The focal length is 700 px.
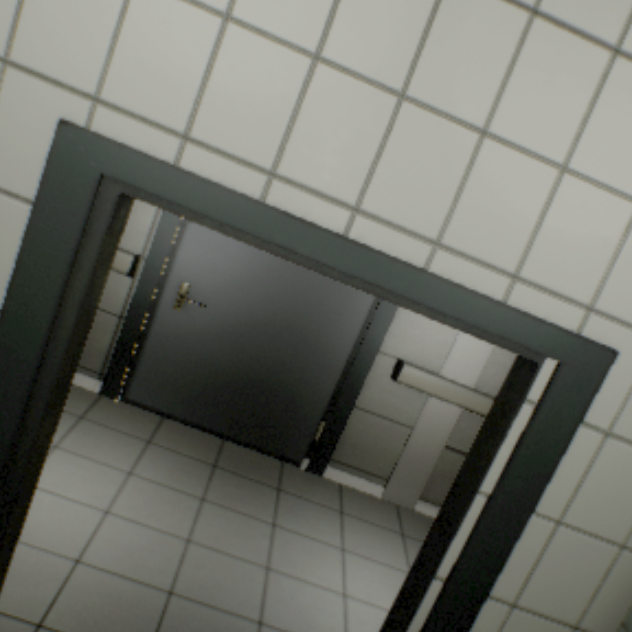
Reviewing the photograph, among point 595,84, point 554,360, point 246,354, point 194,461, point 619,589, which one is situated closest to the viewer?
point 595,84

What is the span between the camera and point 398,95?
1929 millimetres

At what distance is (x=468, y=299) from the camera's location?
2.04 meters

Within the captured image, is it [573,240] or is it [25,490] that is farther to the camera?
[25,490]

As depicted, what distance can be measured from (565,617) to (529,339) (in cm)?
100

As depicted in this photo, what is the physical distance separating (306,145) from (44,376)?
1034mm

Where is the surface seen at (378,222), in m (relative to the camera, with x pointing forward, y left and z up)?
(2.01, -0.18, 0.26)

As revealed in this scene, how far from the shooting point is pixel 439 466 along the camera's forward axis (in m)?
5.64

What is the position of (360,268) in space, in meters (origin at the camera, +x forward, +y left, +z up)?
(2.02, -0.13, 0.13)

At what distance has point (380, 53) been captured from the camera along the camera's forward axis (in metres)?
1.90

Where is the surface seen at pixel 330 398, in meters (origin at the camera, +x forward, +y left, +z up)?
(5.49, -0.12, -0.65)

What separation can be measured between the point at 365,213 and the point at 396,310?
132 inches

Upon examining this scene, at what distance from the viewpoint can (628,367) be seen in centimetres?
210

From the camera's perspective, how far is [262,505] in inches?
191

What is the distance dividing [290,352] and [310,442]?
76 centimetres

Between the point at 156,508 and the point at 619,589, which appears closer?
the point at 619,589

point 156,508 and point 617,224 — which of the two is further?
point 156,508

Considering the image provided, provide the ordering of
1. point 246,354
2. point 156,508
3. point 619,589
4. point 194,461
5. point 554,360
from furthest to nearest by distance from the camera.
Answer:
point 246,354
point 194,461
point 156,508
point 619,589
point 554,360

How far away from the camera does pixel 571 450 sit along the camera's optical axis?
2164 mm

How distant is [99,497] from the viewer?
4235 millimetres

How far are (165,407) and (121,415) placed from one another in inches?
14.1

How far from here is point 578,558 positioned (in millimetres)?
2251

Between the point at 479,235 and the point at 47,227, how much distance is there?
1223 millimetres
